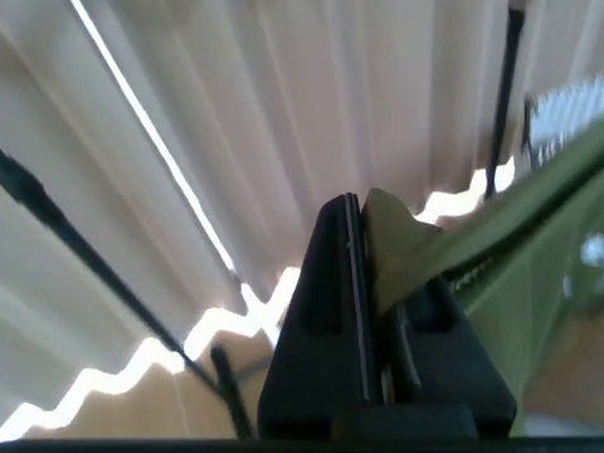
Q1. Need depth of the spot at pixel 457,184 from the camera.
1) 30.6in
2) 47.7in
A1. 2

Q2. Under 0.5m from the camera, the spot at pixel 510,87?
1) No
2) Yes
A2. 1

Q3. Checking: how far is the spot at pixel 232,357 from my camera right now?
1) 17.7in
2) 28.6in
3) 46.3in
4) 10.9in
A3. 3

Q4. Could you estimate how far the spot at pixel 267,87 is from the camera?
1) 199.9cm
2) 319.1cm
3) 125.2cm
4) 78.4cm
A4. 4

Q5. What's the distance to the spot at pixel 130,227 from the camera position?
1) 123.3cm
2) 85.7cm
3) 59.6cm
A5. 2

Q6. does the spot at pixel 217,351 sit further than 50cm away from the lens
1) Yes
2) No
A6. 1

